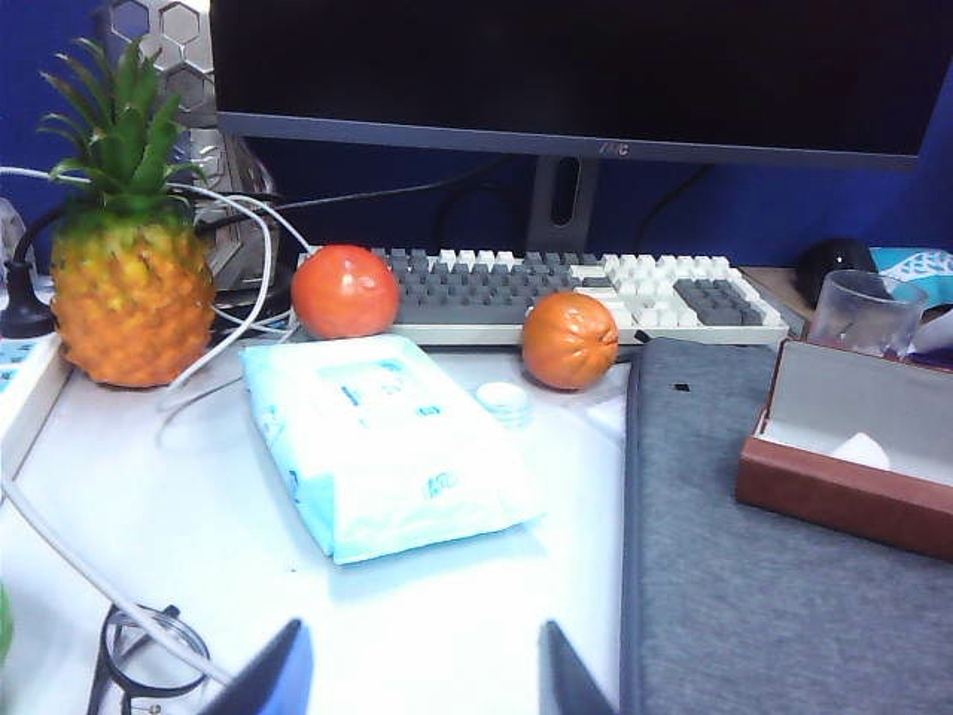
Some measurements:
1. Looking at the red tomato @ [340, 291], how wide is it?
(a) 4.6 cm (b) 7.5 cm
(b) 7.5 cm
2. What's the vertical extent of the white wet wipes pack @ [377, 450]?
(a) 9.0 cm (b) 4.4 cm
(b) 4.4 cm
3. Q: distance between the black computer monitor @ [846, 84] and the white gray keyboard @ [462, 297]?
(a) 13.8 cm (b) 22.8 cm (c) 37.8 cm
(c) 37.8 cm
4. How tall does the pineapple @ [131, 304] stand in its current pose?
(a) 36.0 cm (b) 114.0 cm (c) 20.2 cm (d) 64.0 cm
(c) 20.2 cm
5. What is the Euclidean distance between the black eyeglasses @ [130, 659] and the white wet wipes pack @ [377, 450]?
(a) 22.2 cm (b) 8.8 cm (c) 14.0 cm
(c) 14.0 cm
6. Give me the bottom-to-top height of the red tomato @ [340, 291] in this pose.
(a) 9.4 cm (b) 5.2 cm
(a) 9.4 cm
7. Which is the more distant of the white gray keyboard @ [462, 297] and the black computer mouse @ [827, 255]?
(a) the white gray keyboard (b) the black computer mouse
(b) the black computer mouse
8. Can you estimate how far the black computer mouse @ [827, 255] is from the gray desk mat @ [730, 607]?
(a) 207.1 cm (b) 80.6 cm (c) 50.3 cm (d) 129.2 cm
(c) 50.3 cm
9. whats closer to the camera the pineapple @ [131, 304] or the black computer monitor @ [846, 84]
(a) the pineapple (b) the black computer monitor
(a) the pineapple
